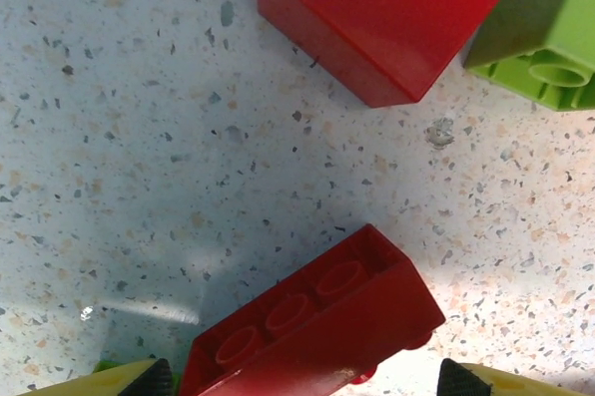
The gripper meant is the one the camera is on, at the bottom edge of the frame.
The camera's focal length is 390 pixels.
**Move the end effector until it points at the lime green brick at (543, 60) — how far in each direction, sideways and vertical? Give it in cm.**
Right: 5.2 centimetres, up: 6.9 centimetres.

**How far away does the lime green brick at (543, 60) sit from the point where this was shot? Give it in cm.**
Approx. 8.5 centimetres.

